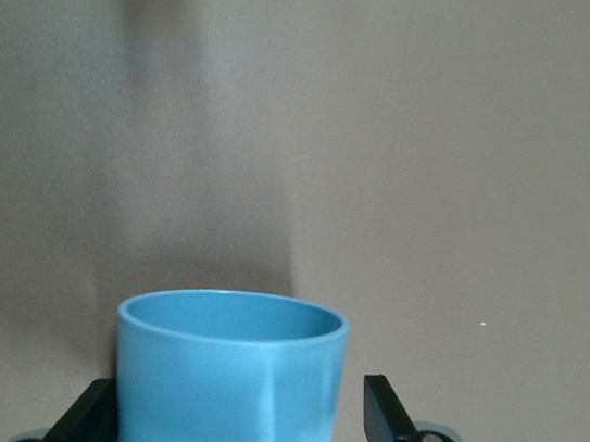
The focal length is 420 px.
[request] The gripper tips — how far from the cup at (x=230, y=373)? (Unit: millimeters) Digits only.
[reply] 50
